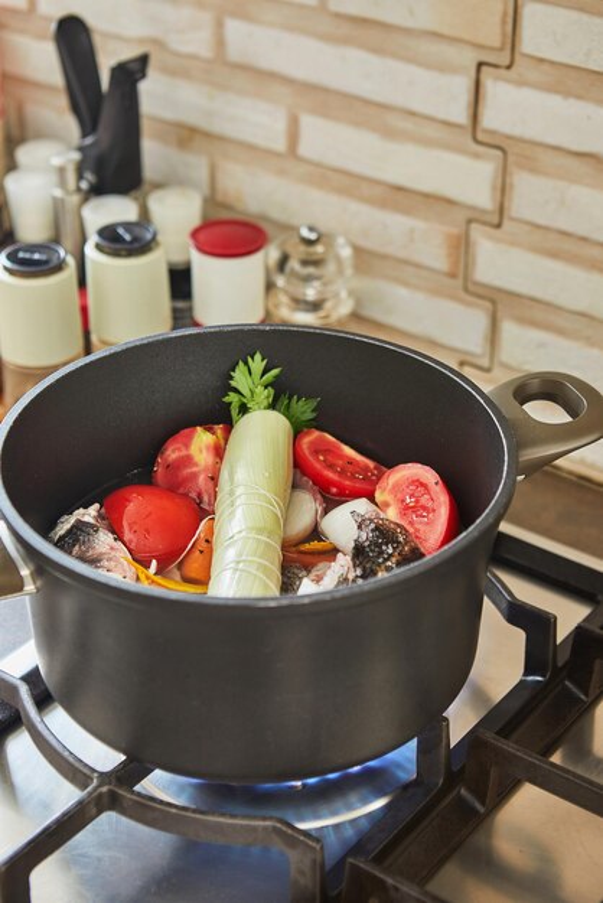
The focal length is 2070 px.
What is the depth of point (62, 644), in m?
1.215
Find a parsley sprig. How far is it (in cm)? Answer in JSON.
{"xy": [263, 394], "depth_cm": 136.4}
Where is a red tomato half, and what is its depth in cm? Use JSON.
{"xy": [153, 522], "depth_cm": 131.9}
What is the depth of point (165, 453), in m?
1.369
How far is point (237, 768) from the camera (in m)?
1.208
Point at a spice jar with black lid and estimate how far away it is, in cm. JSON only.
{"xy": [126, 283], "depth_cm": 162.9}
